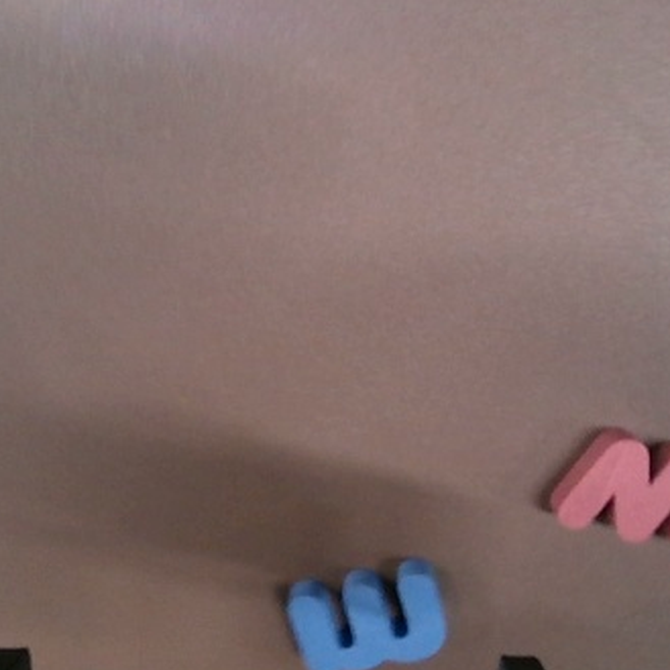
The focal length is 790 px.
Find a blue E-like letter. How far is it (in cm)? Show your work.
Location: (367, 620)
Opposite edges: (291, 633), (443, 604)
Size in pixels = √((443 − 291)² + (633 − 604)²) = 155 px
Physical size ≈ 3.8 cm
Depth = focal length × physical size ÷ size in pixels = 790 × 3.8 ÷ 155 = 19.4 cm
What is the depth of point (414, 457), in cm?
18.7
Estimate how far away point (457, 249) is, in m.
0.17
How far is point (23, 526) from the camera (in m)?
0.20
